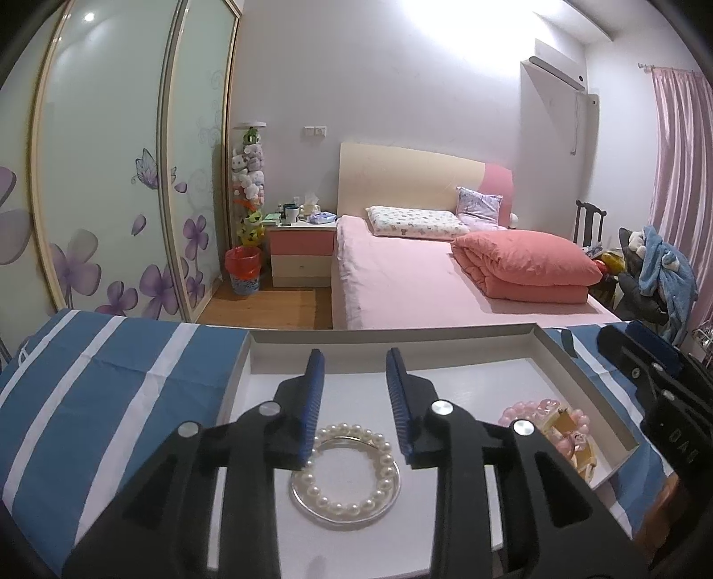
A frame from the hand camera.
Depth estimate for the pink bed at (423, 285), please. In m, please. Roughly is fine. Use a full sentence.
The estimated depth of the pink bed at (423, 285) from the camera is 1.1 meters.
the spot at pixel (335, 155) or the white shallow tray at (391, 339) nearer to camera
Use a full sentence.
When the spot at pixel (335, 155) and the white shallow tray at (391, 339) are compared by distance to the camera, the closer is the white shallow tray at (391, 339).
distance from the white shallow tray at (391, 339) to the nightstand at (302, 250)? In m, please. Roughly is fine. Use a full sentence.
The nightstand at (302, 250) lies at a distance from the white shallow tray at (391, 339) of about 1.6 meters.
